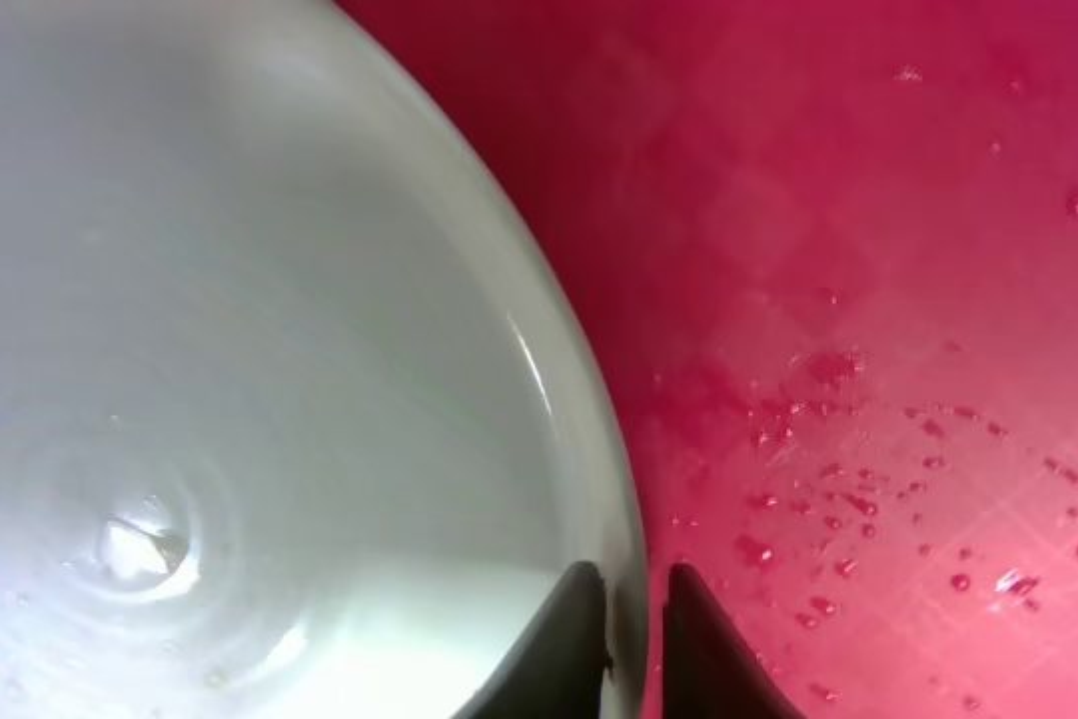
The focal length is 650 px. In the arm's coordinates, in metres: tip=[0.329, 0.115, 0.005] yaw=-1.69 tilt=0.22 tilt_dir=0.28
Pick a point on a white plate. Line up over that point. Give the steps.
White plate: pixel (312, 480)
Where the gripper would land: (633, 559)
Offset right in the picture ≈ -0.053 m
Offset up in the picture ≈ 0.012 m
Picture right, in the arm's axes = (cos(yaw), sin(yaw)) = (cos(-1.69), sin(-1.69)) = (-0.119, -0.993)
Picture up, in the arm's axes = (-sin(yaw), cos(yaw)) = (0.993, -0.119)
Move = offset right * picture right + offset up * picture up = -0.053 * (-0.119, -0.993) + 0.012 * (0.993, -0.119) = (0.018, 0.051) m
Target = tip + move = (0.329, 0.115) + (0.018, 0.051) = (0.347, 0.166) m
Distance to move = sqrt(0.018^2 + 0.051^2) = 0.054 m
Lined up already (within 0.02 m)? 0.054 >= 0.02, so no
